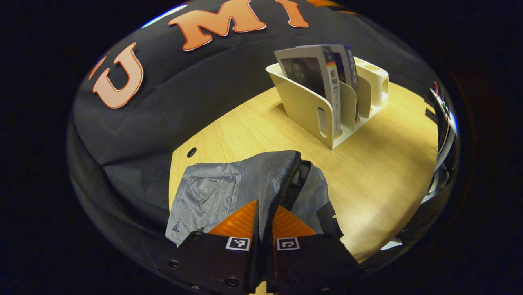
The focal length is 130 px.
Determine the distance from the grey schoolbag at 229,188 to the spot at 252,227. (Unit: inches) In the real scene, the grey schoolbag at 229,188 and the spot at 252,227 are separated by 8.5 inches, point to point.
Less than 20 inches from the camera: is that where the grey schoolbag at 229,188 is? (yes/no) Yes.
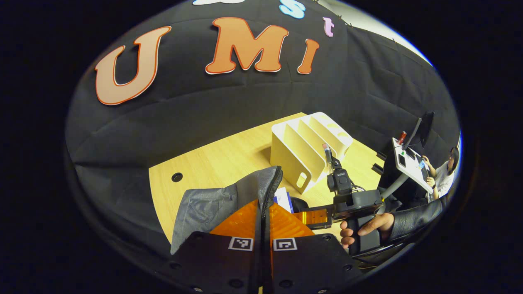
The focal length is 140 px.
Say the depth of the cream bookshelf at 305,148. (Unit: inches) Relative to the camera, the cream bookshelf at 305,148 sits at a depth of 18.9 inches.
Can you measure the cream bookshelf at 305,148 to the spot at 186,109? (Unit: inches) A string stretched from the cream bookshelf at 305,148 to the spot at 186,109 would measure 19.9 inches.
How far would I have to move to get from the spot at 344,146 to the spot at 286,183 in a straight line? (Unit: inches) The direct distance between the spot at 344,146 and the spot at 286,183 works out to 12.2 inches.
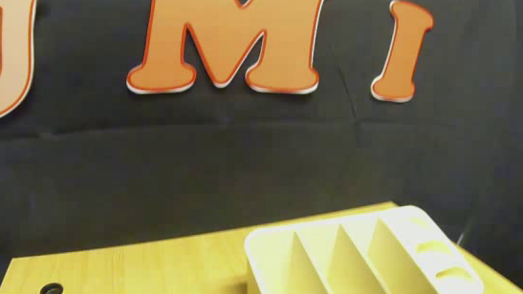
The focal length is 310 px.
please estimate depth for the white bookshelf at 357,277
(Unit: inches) The distance from the camera to the white bookshelf at 357,277 comes out to 16.6 inches.
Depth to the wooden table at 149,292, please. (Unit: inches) The image puts the wooden table at 149,292 at a depth of 20.3 inches.
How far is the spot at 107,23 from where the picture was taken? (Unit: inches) Relative to the camera, the spot at 107,23 sits at a depth of 17.6 inches.
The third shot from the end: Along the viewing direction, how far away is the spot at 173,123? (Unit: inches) The depth of the spot at 173,123 is 20.4 inches.
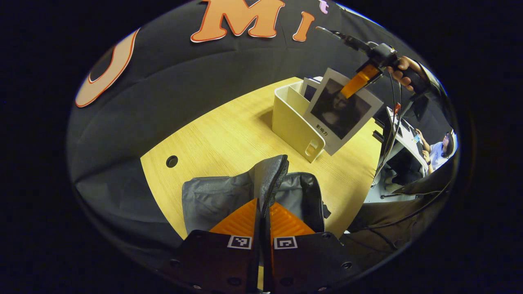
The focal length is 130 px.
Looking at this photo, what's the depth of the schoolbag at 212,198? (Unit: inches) Relative to the camera, the schoolbag at 212,198 sits at a depth of 13.4 inches.
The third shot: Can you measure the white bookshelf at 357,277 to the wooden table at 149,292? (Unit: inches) A straight line from the white bookshelf at 357,277 to the wooden table at 149,292 would be 15.9 inches long.
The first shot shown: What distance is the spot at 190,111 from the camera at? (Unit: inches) As far as I can tell, the spot at 190,111 is 20.5 inches from the camera.
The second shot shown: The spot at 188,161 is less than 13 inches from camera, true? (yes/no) No.
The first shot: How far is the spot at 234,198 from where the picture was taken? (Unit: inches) The distance from the camera to the spot at 234,198 is 10.4 inches.
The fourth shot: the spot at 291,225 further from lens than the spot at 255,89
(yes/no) No.
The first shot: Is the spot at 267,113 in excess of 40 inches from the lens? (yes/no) No.
